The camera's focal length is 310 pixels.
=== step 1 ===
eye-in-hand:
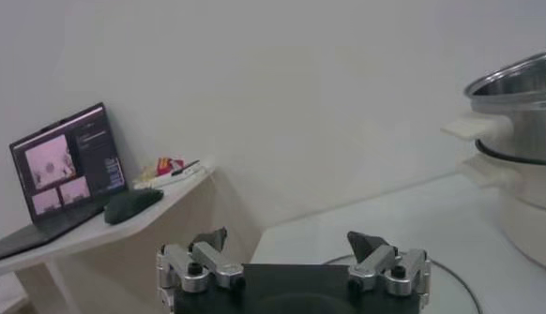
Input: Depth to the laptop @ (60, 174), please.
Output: 883 mm
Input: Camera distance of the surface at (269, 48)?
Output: 708 mm
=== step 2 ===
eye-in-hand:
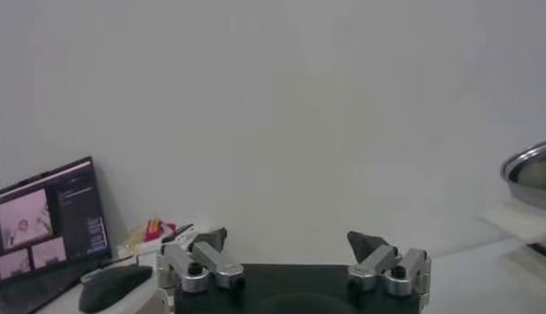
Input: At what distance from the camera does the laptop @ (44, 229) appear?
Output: 781 mm
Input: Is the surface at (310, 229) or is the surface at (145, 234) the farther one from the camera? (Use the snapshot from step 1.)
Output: the surface at (145, 234)
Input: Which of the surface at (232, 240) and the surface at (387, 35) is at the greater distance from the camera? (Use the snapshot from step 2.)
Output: the surface at (232, 240)
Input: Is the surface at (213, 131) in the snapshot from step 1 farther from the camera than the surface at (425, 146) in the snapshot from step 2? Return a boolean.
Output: true
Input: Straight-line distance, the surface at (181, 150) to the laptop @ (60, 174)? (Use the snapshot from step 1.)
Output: 379 mm
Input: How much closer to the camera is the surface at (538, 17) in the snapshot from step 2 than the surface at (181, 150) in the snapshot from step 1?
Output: 252 mm
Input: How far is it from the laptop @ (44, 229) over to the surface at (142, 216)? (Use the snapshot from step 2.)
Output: 261 mm
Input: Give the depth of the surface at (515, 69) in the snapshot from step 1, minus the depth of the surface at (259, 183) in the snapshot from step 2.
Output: -258 mm
